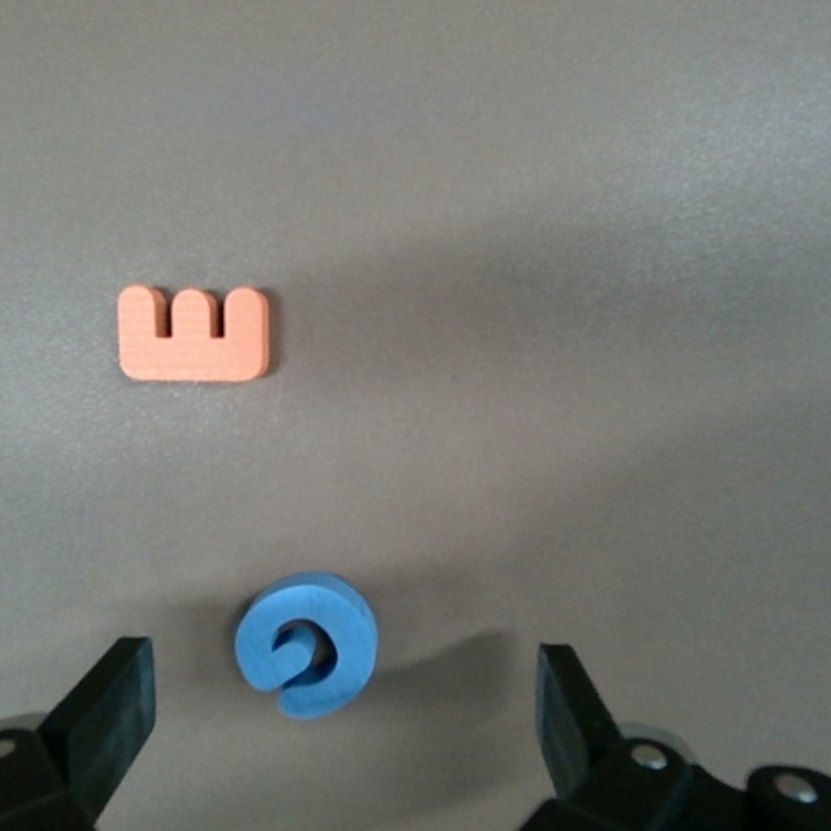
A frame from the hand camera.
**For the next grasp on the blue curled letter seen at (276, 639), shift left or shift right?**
Left

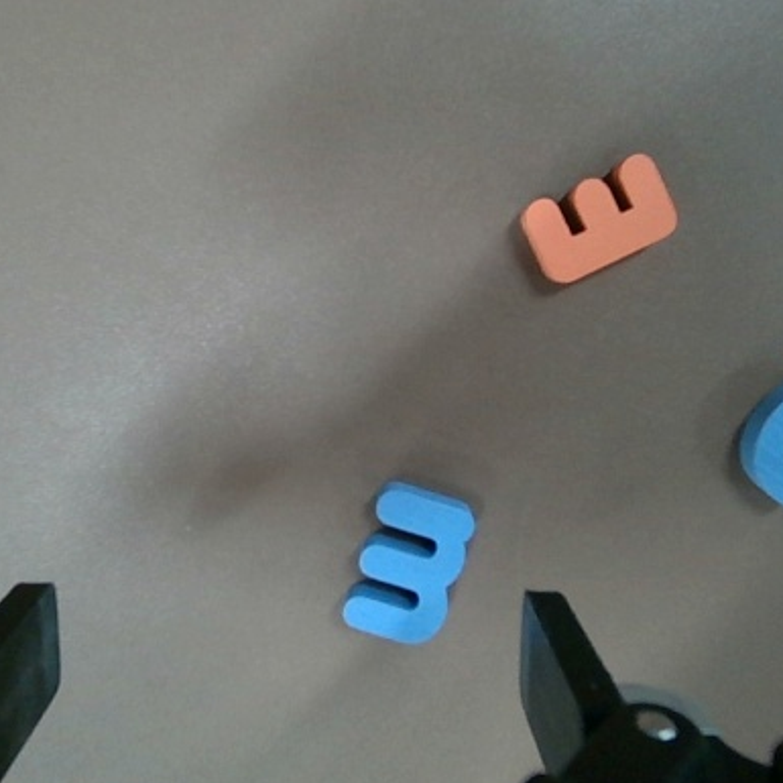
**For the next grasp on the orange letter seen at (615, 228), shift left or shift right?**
Right

